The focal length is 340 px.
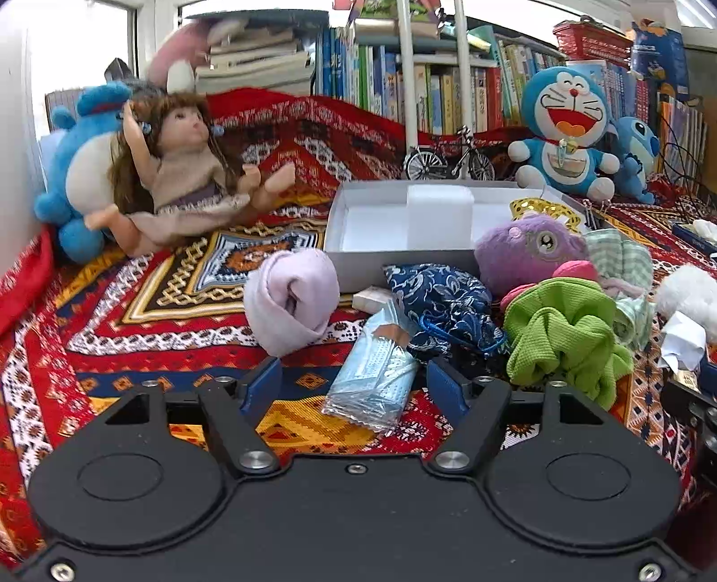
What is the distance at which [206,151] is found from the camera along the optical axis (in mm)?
374

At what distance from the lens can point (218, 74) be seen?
42.7 centimetres

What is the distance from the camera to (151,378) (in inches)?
6.99

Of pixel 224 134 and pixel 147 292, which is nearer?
pixel 147 292

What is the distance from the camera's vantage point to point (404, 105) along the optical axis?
0.510 metres

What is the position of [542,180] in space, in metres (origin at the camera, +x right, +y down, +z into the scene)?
(0.323, -0.177, 0.495)

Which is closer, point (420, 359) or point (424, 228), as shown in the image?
point (420, 359)

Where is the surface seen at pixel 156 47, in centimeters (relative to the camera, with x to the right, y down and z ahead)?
(-48.2, -56.9, 54.6)

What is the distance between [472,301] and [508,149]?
0.455 metres

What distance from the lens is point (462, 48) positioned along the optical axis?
471 millimetres

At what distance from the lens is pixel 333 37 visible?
44.4cm

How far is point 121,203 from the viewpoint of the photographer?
1.054 ft

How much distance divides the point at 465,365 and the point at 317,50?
53.4 centimetres

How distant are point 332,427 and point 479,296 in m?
0.112

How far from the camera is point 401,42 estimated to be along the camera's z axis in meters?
0.462

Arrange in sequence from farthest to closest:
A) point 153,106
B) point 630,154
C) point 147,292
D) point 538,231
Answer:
1. point 630,154
2. point 153,106
3. point 147,292
4. point 538,231

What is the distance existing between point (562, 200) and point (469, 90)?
27.7 centimetres

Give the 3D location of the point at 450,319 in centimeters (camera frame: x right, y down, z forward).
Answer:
(5.2, 2.0, 17.9)

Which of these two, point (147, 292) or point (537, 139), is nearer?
point (147, 292)

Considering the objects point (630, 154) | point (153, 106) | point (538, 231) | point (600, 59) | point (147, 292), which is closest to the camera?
point (538, 231)

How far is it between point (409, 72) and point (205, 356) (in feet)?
1.733

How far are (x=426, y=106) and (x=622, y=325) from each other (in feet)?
1.747

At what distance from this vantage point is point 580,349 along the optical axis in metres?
0.127
